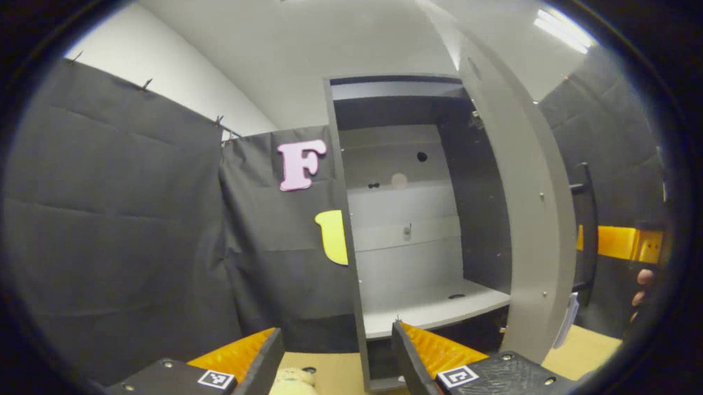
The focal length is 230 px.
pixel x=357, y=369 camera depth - 610 millimeters
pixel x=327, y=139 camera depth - 1252 millimeters
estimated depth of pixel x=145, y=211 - 586 millimeters
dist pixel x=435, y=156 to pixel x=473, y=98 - 311 millimeters
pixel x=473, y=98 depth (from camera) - 476 millimeters
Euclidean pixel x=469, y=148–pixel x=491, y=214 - 220 millimeters
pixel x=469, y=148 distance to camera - 578 millimeters
